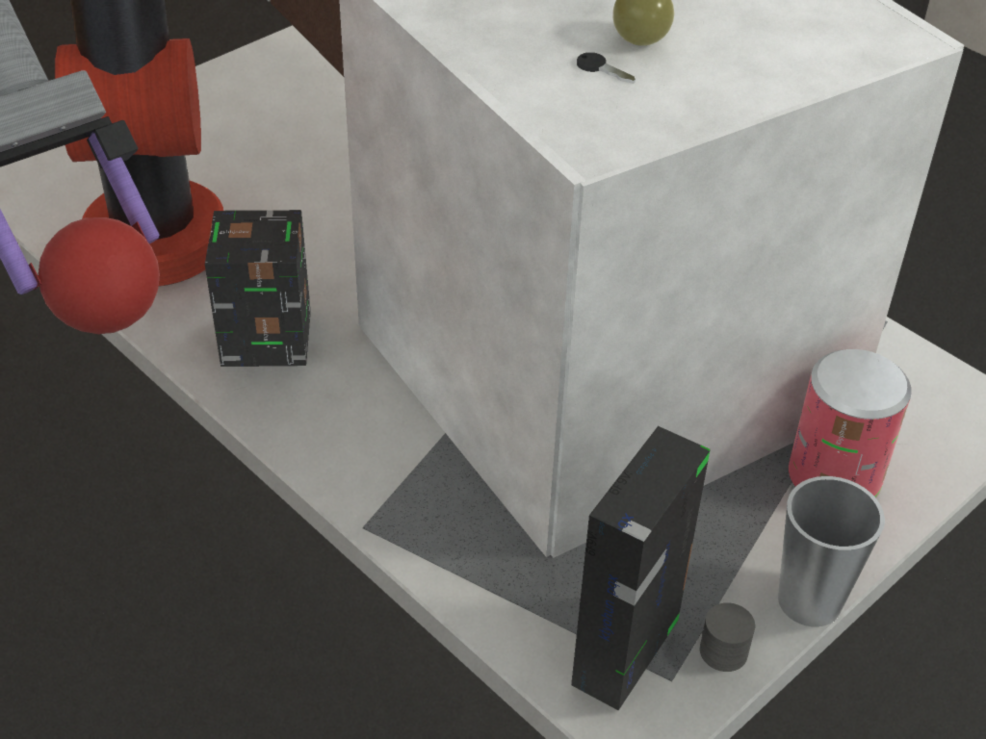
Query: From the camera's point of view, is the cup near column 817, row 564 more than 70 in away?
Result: No
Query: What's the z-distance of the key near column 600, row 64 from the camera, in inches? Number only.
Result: 35.6
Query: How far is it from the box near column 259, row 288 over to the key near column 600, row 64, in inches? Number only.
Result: 14.6
